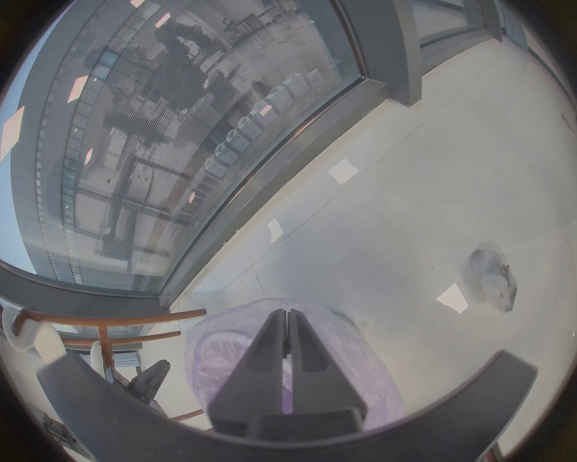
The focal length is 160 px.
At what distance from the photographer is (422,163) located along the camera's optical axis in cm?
25.9

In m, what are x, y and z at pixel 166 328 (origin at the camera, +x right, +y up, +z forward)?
(-0.757, -0.600, 0.727)

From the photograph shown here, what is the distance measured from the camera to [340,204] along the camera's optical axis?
347 mm

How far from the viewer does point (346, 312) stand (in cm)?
29.0

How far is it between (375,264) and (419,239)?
101 millimetres

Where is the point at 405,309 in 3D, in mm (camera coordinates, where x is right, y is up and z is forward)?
(225, -145, 232)

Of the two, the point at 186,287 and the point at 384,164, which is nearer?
the point at 384,164

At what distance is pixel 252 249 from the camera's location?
0.46 meters

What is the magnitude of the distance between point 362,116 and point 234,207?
1.513 ft

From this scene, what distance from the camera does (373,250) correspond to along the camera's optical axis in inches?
11.43

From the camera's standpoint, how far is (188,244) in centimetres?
57.6

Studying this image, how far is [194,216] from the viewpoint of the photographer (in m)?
0.54

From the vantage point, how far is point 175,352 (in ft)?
2.10

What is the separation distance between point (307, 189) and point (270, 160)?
0.457 feet

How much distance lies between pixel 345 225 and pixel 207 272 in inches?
20.87

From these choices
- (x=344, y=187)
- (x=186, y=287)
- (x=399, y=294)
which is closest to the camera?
(x=399, y=294)

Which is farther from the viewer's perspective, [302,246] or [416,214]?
[302,246]

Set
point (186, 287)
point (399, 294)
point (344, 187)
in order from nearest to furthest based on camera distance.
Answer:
point (399, 294) → point (344, 187) → point (186, 287)

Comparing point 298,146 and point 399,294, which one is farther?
point 298,146

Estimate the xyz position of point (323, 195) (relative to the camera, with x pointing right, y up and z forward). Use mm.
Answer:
(90, 91, 372)

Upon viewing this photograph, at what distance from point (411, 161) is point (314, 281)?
352 millimetres

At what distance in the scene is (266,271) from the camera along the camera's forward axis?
41.2 cm

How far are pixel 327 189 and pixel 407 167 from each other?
0.20 m
